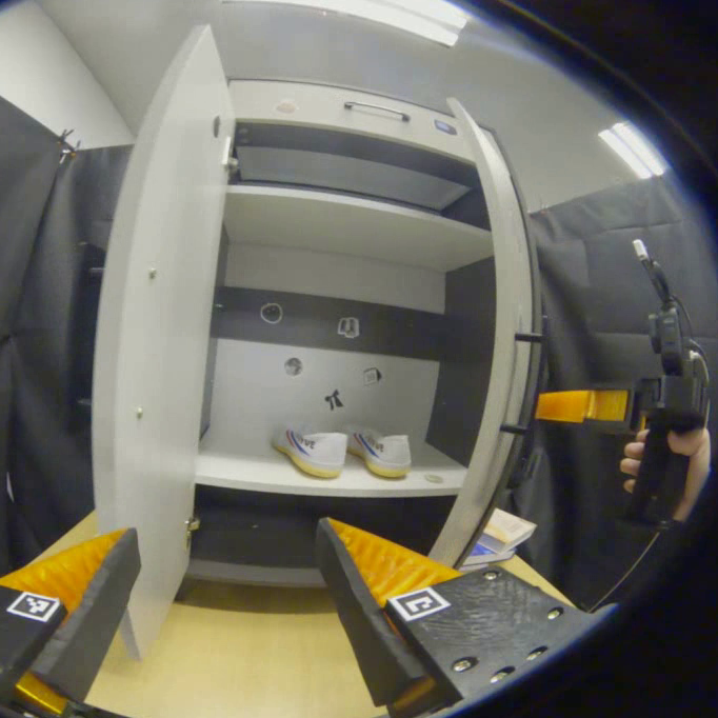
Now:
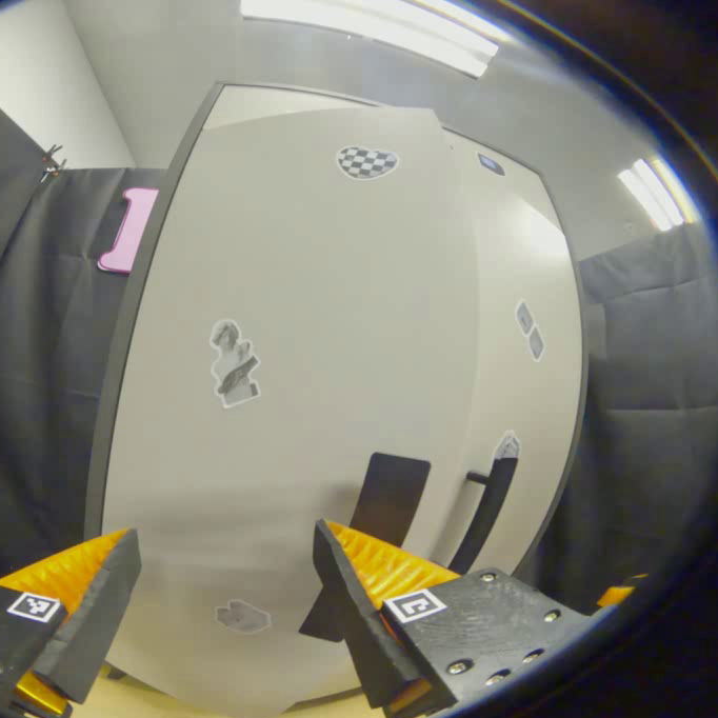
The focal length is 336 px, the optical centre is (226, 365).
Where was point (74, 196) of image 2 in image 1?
[95, 171]
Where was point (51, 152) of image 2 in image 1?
[63, 136]
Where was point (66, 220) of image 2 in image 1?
[93, 192]
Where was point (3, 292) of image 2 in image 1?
[44, 259]
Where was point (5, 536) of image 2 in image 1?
[64, 486]
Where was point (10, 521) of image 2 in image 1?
[68, 462]
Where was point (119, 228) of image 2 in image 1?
hidden
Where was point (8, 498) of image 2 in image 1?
[66, 440]
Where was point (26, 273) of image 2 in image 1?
[64, 241]
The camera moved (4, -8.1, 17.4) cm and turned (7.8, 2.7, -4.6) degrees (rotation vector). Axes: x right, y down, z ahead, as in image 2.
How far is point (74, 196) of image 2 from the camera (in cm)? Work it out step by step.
In image 1: (95, 171)
Lens distortion: too large to triangulate
Depth by eye: about 99.6 cm
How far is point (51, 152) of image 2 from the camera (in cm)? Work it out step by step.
In image 1: (63, 136)
Lens distortion: too large to triangulate
Depth by eye: about 100.3 cm
